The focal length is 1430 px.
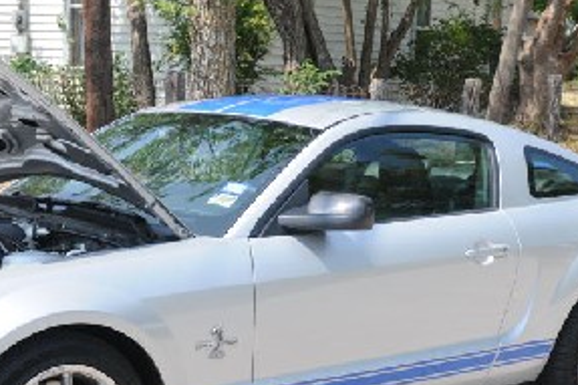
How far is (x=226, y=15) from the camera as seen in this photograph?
12.7 metres

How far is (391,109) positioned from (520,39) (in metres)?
13.3

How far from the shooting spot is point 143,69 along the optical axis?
1844 cm

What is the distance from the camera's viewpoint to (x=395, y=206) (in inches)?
238

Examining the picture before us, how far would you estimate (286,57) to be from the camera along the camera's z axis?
62.1ft

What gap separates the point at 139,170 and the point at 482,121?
160 cm

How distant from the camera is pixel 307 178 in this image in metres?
5.75

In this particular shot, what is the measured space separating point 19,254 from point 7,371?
0.64m

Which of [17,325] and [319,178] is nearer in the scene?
[17,325]

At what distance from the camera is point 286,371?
5.49m

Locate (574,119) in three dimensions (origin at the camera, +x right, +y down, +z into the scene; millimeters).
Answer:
(5091, -1284, 25980)

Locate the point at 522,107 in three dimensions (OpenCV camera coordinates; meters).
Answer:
(3.21, -1.16, 19.99)

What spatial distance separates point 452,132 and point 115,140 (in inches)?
59.7

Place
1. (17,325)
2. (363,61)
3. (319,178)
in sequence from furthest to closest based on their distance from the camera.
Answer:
(363,61) → (319,178) → (17,325)

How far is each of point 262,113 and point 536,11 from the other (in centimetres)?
2321

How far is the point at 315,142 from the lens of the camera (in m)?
5.86

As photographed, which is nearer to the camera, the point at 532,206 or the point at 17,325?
the point at 17,325

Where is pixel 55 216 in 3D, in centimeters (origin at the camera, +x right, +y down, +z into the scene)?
(-95, 10, 576)

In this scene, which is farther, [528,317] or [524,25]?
[524,25]

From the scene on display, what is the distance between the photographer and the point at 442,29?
82.2 feet

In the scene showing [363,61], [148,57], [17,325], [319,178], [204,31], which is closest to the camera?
[17,325]

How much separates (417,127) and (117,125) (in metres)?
1.45

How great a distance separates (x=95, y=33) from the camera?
13.4 m
